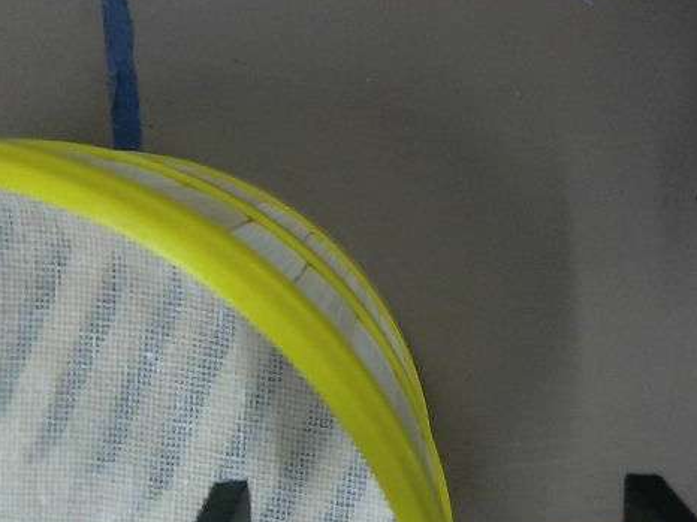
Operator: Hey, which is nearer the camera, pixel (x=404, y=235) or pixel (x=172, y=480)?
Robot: pixel (x=172, y=480)
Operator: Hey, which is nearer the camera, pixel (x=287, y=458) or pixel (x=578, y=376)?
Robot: pixel (x=287, y=458)
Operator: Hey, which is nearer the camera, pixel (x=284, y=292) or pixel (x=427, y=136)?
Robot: pixel (x=284, y=292)
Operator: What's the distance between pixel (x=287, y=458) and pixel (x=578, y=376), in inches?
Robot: around 5.1 inches
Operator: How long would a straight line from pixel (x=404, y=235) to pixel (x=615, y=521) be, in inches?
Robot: around 5.3 inches
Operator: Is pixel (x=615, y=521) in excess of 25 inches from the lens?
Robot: no
